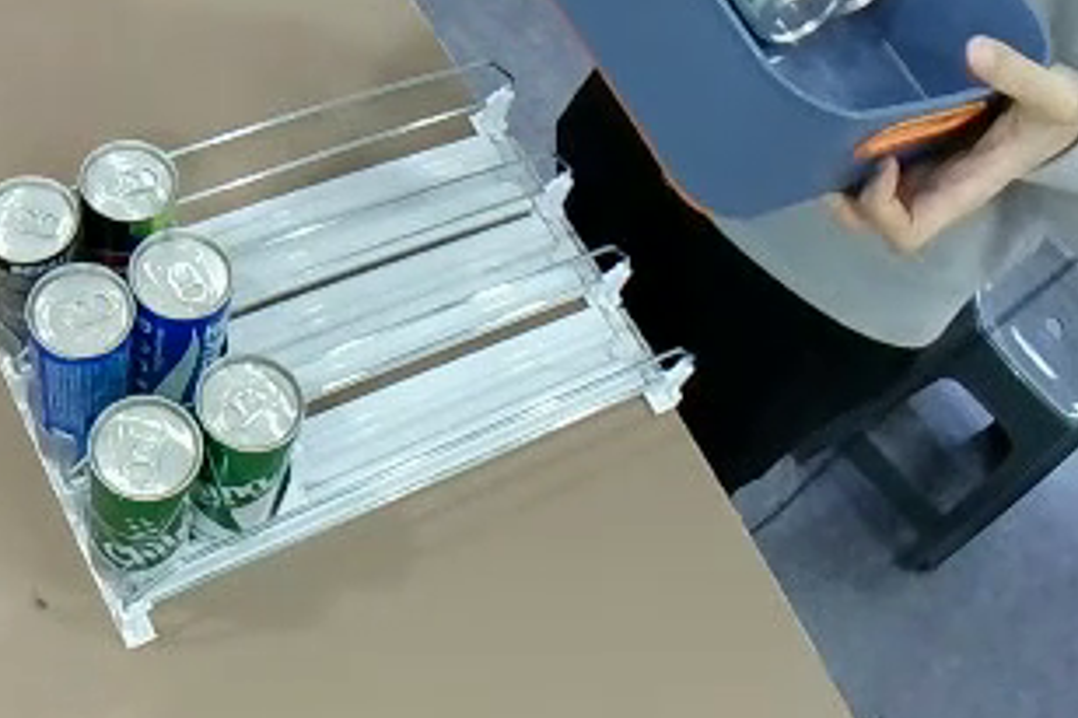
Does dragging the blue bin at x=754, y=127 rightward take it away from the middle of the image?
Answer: yes
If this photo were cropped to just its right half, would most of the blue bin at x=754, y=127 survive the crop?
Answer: yes
